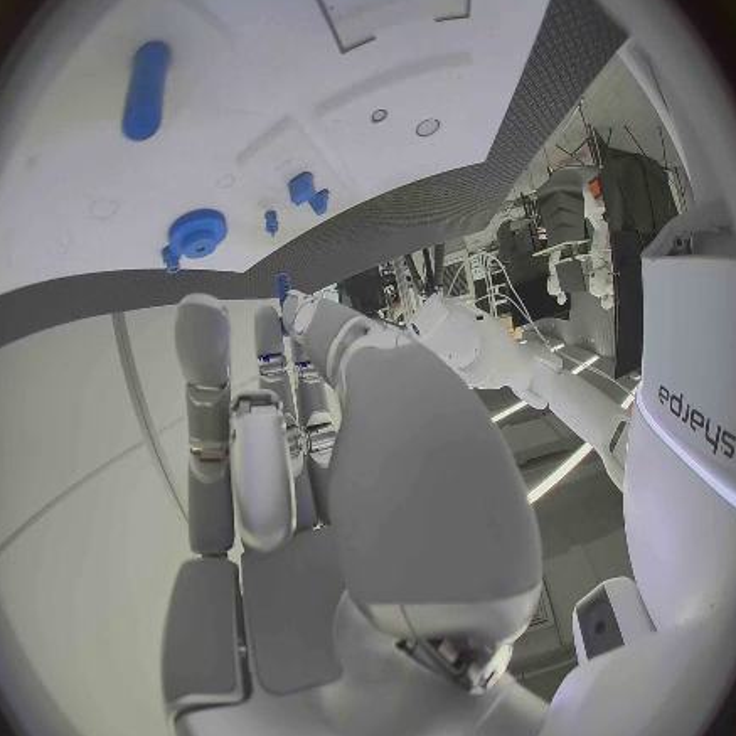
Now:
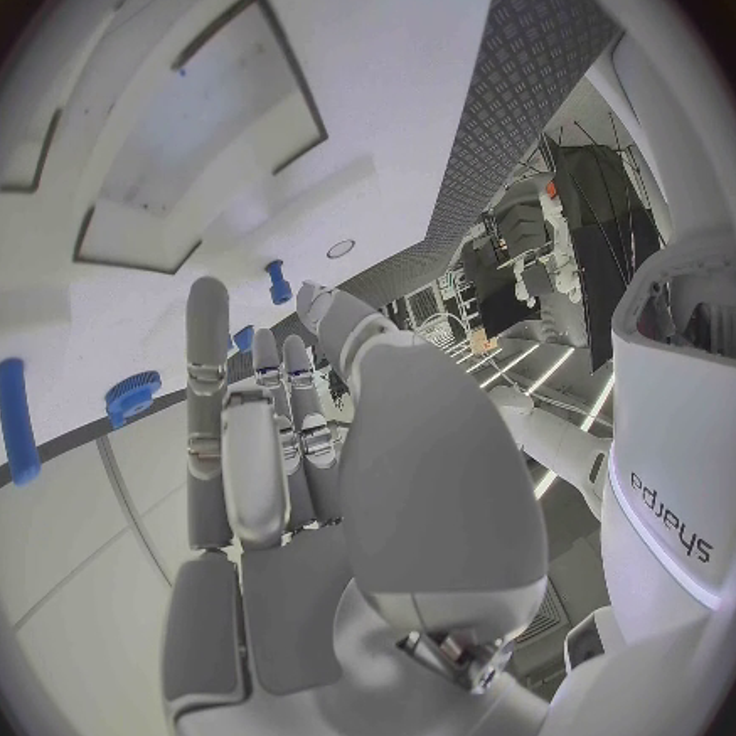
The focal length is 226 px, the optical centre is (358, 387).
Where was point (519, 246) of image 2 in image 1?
[557, 234]
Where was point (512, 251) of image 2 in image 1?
[550, 239]
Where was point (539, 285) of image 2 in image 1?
[572, 282]
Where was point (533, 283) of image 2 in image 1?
[566, 279]
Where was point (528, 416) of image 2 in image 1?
[556, 373]
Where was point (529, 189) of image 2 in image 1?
[573, 179]
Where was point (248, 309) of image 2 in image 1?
[334, 163]
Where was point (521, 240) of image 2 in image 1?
[560, 228]
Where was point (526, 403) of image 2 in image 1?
[556, 360]
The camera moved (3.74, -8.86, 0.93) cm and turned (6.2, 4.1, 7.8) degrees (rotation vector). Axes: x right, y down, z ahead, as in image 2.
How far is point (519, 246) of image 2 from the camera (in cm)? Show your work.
In image 1: (557, 234)
Lens distortion: too large to triangulate
Depth by eye ≈ 111.6 cm
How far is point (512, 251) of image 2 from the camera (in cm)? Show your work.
In image 1: (550, 239)
Lens distortion: too large to triangulate
Depth by eye ≈ 114.2 cm
